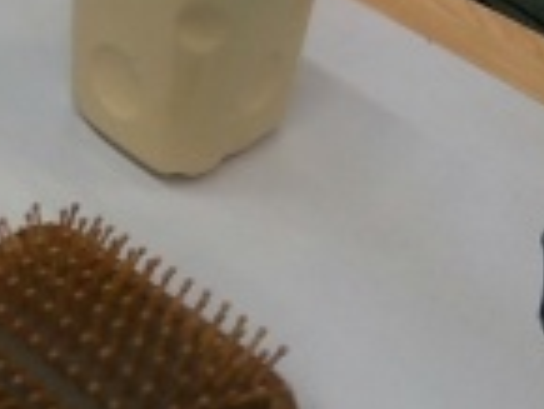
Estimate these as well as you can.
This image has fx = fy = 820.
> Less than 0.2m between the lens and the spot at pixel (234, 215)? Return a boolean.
false
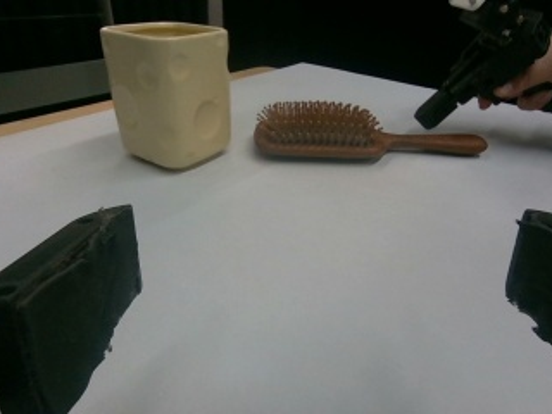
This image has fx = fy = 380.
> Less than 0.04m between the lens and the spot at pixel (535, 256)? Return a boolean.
false
